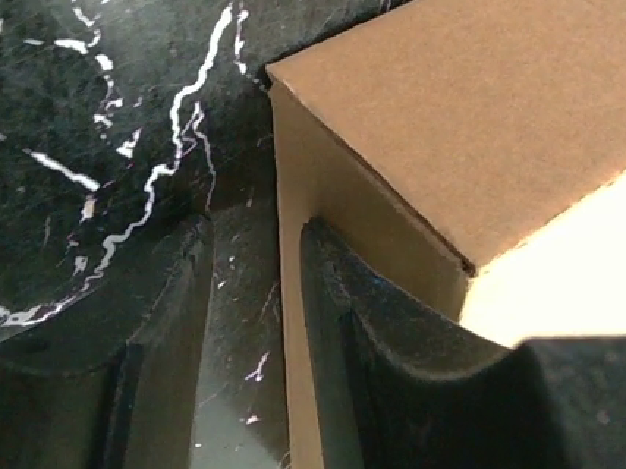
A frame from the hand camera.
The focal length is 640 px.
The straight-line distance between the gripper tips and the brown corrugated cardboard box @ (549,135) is 3 inches.
